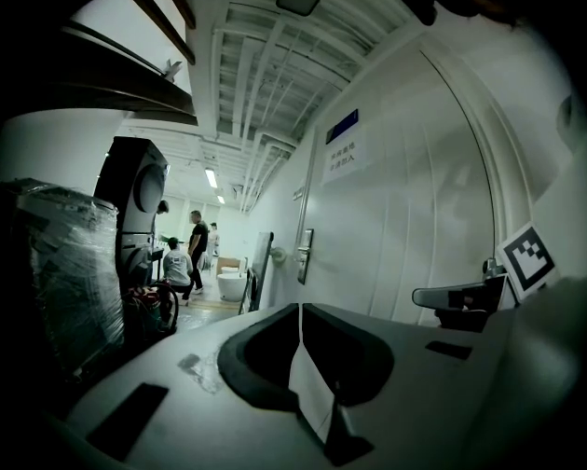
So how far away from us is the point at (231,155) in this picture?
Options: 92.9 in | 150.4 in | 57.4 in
92.9 in
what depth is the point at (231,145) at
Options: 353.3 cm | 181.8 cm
181.8 cm
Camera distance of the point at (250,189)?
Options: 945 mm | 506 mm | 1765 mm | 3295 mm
3295 mm
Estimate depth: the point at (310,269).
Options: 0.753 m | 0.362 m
0.753 m
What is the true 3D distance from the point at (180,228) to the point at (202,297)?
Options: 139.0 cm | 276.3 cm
276.3 cm
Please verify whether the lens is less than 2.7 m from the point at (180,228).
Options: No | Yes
No
